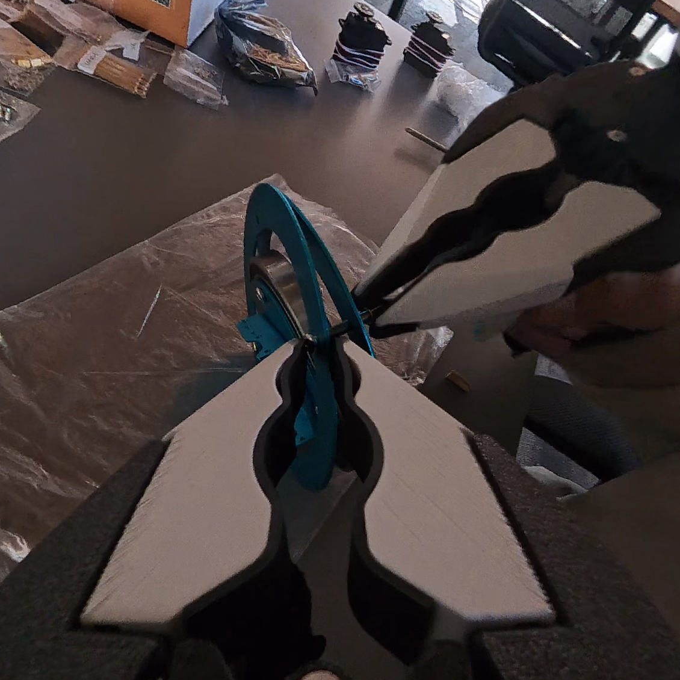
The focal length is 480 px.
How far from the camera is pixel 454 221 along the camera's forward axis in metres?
0.171

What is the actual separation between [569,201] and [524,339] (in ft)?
0.325

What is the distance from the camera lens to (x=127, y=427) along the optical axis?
0.210 meters

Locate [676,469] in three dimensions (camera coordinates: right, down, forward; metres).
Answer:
(0.184, 0.073, 0.264)

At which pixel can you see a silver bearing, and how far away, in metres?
(278, 281), 0.163 metres

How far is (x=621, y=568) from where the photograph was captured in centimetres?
6.8

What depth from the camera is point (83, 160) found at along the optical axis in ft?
0.972

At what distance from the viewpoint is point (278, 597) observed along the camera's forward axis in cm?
7.0

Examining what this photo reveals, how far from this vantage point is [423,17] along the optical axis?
3115 mm

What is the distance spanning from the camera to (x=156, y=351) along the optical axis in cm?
23.9

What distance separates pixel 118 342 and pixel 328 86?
34.9 cm

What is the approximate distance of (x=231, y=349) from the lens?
0.257 meters

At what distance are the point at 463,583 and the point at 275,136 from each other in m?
0.383

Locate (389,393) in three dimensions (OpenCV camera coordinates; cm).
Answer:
(1.1, 1.3, 10.7)
